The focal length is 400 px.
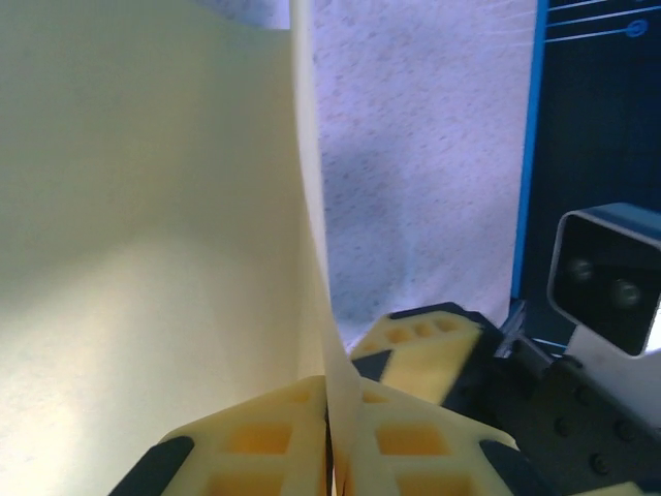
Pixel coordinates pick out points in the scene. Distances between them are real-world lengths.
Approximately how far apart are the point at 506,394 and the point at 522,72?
0.39m

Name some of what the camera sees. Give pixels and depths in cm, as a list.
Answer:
- sheet (155, 207): 12.9 cm

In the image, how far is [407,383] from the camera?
0.17 m

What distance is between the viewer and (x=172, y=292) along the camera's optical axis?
5.47 inches

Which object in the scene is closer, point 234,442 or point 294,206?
point 234,442

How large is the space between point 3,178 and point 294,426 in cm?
9.2

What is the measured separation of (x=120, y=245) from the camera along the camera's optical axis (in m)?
0.12

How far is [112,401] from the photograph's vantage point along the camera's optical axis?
12.7cm

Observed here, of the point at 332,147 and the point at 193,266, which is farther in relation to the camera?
the point at 332,147

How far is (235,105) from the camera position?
0.486 feet

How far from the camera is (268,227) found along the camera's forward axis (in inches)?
6.70

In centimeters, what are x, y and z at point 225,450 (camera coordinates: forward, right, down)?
(6.0, -1.6, 3.1)

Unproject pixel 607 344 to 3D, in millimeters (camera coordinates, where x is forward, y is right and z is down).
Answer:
(141, 98, 34)

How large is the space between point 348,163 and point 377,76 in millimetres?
53

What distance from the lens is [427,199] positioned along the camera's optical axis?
0.954 feet

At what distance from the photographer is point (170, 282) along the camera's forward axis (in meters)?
0.14
